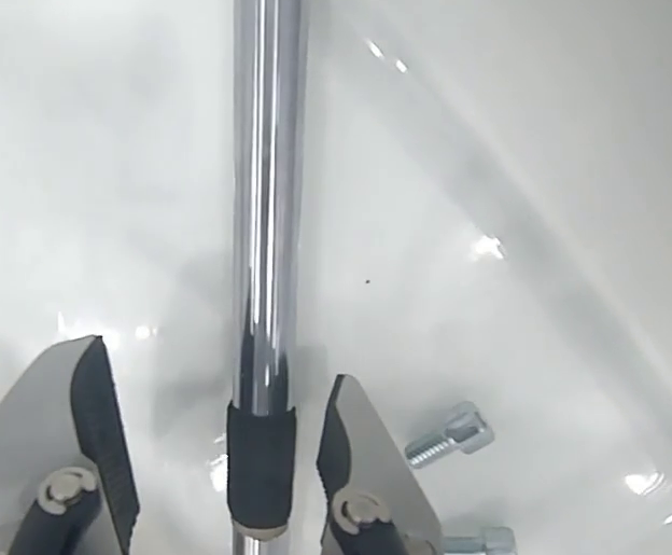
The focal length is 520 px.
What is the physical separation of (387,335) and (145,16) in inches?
3.85

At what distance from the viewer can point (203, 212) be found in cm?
13.4

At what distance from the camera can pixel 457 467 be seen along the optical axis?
0.15m

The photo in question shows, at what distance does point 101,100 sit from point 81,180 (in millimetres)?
20

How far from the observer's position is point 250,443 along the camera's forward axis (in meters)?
0.13

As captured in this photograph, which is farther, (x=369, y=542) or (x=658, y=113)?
(x=658, y=113)

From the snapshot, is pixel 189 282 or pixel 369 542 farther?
pixel 189 282

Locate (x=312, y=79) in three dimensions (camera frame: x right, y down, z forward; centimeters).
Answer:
(-0.6, -4.5, 13.3)

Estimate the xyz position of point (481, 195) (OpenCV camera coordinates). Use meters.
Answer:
(0.033, -0.018, 0.141)

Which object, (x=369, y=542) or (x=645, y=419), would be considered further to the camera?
(x=645, y=419)

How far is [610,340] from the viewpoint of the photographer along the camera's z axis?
0.15m

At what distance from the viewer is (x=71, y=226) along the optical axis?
0.13 meters

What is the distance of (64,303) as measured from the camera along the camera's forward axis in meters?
0.13

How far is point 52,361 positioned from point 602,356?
0.447 ft

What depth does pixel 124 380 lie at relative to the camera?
5.47 inches

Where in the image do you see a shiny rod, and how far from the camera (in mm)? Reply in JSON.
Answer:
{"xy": [270, 171], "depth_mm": 128}

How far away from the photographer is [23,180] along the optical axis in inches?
5.05

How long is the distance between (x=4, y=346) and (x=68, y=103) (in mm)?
70
